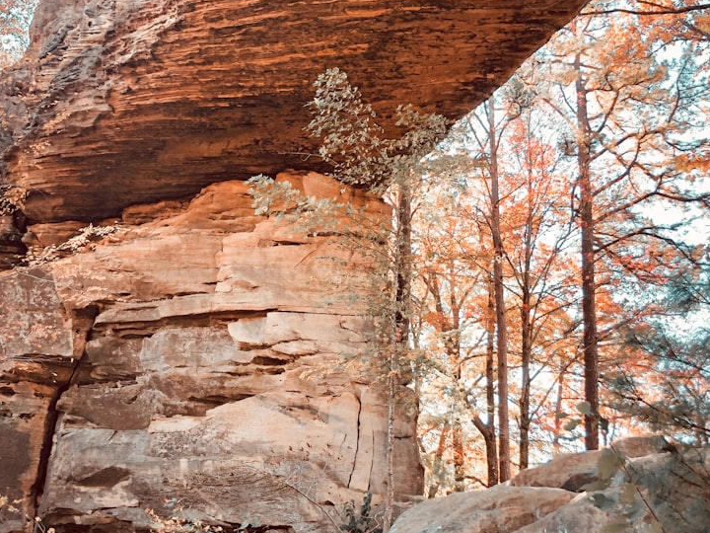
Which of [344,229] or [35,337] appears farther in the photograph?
[35,337]

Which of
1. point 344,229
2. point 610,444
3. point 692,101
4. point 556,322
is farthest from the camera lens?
point 556,322

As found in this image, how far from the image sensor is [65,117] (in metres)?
8.51

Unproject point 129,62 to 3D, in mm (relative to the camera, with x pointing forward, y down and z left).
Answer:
(7683, -2805, 3106)

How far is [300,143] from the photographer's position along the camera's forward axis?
353 inches

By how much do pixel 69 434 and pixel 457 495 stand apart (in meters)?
6.48

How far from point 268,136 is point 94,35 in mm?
2939

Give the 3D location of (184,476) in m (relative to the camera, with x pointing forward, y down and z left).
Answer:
(7.99, 2.91, 2.38)

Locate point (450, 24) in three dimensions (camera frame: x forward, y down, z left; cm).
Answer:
(659, -284, -111)

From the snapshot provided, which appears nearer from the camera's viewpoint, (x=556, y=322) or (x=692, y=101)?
(x=692, y=101)

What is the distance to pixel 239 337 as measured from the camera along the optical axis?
8.77 m

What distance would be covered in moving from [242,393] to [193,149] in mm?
3880

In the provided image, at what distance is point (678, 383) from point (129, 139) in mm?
8181

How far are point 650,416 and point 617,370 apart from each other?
1.24ft

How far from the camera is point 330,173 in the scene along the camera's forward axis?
945 cm

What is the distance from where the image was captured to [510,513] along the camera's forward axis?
4207 millimetres

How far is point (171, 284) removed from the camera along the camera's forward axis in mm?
9252

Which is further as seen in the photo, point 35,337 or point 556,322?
point 556,322

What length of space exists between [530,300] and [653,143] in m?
3.77

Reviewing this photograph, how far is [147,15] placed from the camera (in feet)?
24.1

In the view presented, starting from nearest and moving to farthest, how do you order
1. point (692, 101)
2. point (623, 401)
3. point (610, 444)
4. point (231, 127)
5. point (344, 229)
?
point (610, 444) < point (623, 401) < point (344, 229) < point (231, 127) < point (692, 101)

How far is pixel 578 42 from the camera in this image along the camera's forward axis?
35.7 feet

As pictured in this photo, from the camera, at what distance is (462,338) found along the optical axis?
11591 millimetres
